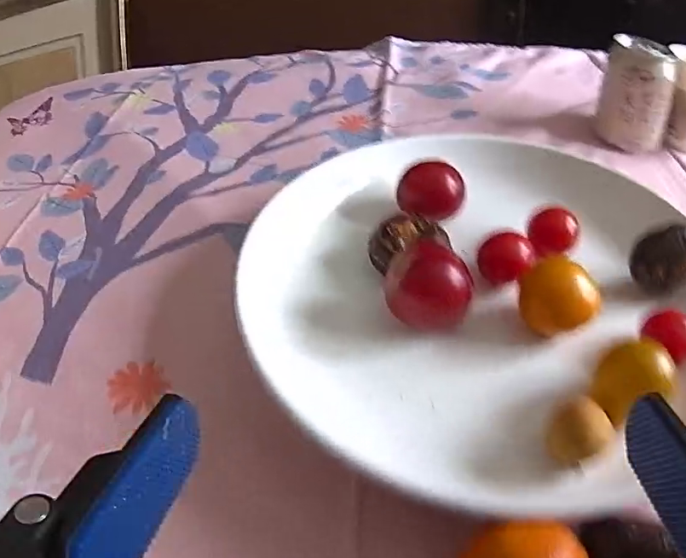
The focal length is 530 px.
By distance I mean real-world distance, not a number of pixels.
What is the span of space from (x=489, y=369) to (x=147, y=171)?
11.31 inches

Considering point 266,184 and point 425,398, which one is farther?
point 266,184

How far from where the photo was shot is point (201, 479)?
199mm

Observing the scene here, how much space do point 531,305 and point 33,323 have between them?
26.5cm

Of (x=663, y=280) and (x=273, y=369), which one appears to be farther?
(x=663, y=280)

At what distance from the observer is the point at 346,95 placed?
458mm

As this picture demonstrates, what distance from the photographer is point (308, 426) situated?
0.174 m

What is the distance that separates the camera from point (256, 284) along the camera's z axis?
9.34 inches

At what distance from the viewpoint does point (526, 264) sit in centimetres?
25.1

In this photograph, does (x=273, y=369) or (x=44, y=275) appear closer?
(x=273, y=369)

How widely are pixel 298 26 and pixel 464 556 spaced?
1.094m

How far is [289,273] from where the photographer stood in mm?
263

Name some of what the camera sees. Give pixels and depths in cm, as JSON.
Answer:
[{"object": "white plate", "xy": [332, 374], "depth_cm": 22.3}, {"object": "drink can", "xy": [635, 92], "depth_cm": 35.1}]

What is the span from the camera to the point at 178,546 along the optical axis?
0.178 m

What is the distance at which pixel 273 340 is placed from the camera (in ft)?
0.715

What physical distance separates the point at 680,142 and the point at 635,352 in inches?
12.07

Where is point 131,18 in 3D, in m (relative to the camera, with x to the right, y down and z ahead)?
(-0.484, -0.559, 0.989)

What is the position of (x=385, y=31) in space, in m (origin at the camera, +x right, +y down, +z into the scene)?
(0.081, -0.532, 1.044)
